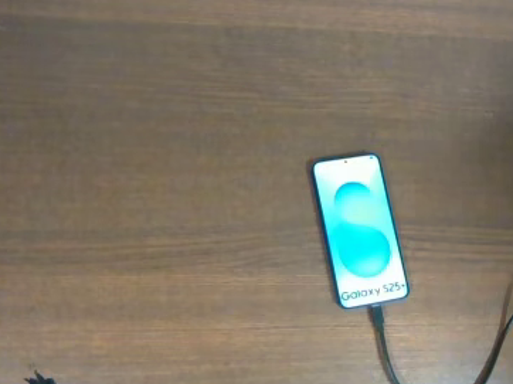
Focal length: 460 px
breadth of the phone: 7.5 cm.
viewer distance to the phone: 49.2 cm.
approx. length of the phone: 16.0 cm.
